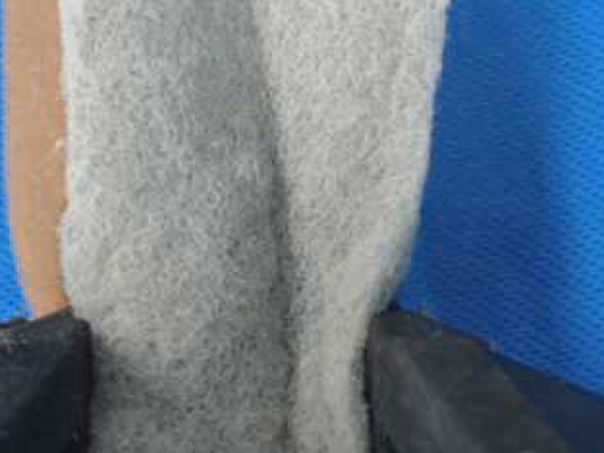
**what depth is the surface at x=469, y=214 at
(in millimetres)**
I'd say 187 millimetres.

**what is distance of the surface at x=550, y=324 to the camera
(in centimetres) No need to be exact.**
The surface at x=550, y=324 sits about 18 centimetres away.

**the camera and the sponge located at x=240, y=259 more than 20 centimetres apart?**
Nope.

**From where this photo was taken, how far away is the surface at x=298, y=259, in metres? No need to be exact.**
Looks like 0.14 metres.

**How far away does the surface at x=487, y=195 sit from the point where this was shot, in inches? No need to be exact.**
7 inches.

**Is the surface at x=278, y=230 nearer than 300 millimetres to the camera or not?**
Yep.

